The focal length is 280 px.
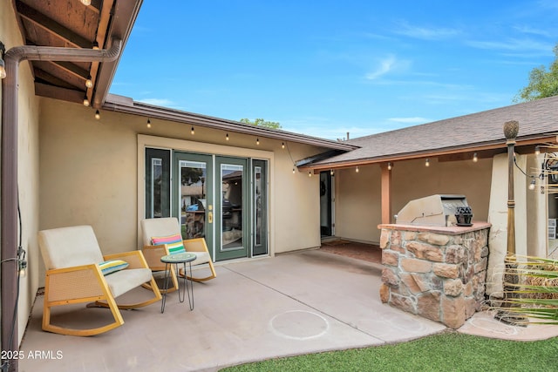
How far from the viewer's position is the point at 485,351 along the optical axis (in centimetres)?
268

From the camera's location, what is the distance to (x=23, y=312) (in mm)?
2992

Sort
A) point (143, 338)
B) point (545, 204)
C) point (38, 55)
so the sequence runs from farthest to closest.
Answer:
point (545, 204) → point (143, 338) → point (38, 55)

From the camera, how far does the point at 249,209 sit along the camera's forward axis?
6.57m

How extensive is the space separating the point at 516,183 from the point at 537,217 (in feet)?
3.61

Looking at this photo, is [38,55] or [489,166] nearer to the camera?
[38,55]

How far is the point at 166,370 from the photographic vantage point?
2.41 m

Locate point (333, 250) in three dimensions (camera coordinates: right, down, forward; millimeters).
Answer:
(1497, 1773, 7727)

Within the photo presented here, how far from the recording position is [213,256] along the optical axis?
19.7 ft

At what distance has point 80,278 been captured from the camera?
9.81 feet

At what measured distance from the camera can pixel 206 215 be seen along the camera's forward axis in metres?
5.90

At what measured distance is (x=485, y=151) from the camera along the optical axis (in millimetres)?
4535

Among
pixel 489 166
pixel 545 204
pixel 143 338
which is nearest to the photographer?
pixel 143 338

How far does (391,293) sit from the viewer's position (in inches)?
149

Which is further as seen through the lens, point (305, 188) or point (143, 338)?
point (305, 188)

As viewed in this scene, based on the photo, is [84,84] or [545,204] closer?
[84,84]

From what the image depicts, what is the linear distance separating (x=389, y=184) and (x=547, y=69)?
2136cm

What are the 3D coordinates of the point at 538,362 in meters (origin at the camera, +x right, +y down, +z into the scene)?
(2.29, 1.56, 2.49)

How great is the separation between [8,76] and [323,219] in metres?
8.24

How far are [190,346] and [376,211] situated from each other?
6869mm

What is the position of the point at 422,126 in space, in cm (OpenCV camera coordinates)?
(404, -167, 793)

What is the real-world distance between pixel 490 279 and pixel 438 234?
4.56 feet

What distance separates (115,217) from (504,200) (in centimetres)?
615
